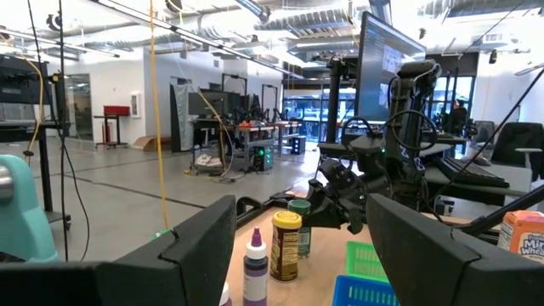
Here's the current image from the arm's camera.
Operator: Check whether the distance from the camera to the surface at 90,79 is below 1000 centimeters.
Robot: yes
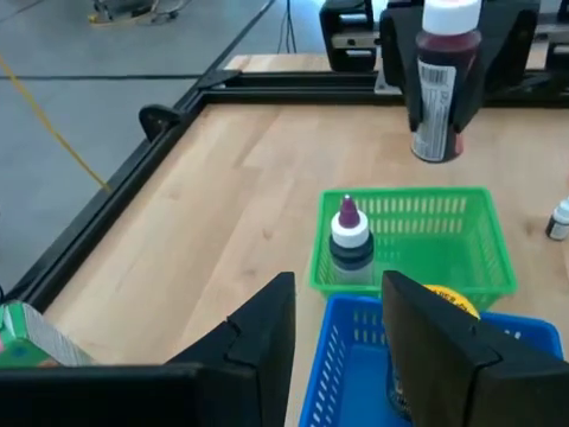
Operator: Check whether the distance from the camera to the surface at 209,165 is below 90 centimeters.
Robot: yes
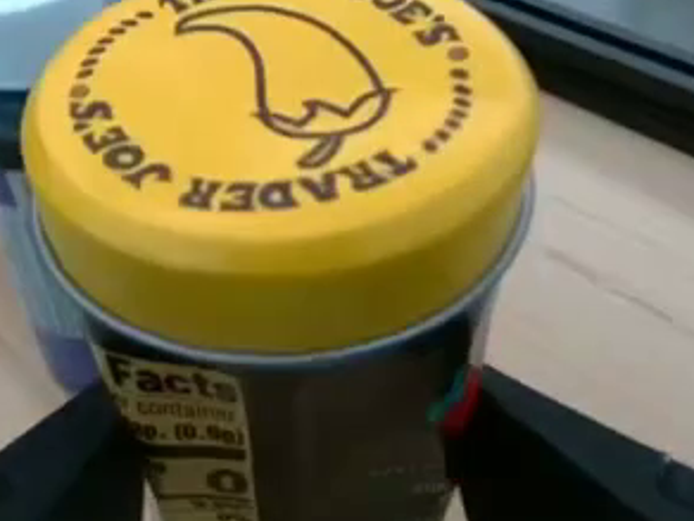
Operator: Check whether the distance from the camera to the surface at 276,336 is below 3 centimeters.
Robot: no
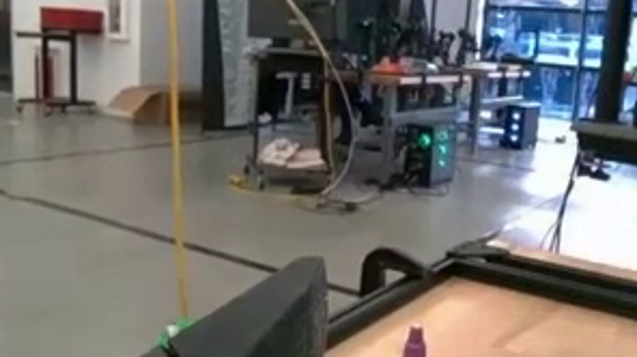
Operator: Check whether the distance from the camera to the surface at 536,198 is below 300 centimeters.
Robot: no
